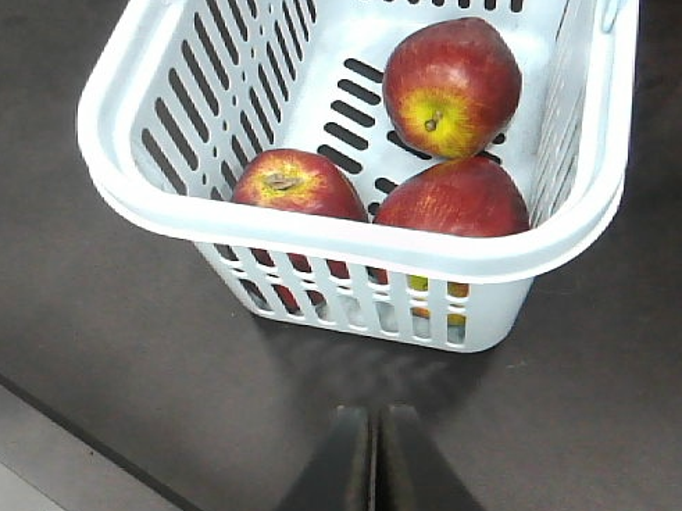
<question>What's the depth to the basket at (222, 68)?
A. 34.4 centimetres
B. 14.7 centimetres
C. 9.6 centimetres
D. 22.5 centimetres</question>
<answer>A.</answer>
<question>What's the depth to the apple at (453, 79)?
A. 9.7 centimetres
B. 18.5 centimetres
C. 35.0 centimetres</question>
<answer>C.</answer>
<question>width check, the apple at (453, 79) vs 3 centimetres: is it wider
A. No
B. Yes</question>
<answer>B.</answer>
